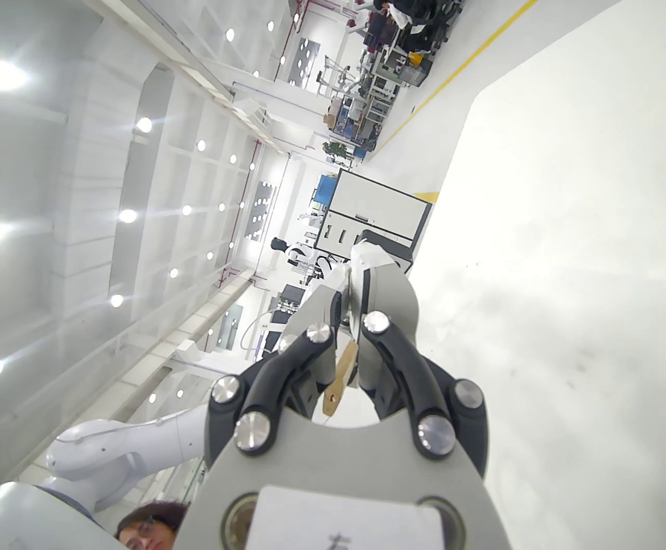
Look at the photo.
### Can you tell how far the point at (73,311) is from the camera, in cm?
The depth is 285.3 cm.

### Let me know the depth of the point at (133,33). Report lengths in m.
The camera is 2.466 m from the point at (133,33).

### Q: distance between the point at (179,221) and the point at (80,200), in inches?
Close to 73.0 in.

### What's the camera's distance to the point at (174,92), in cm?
Estimated at 343.3 cm.

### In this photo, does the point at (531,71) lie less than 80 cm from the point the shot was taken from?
yes

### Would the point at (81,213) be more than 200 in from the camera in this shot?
no

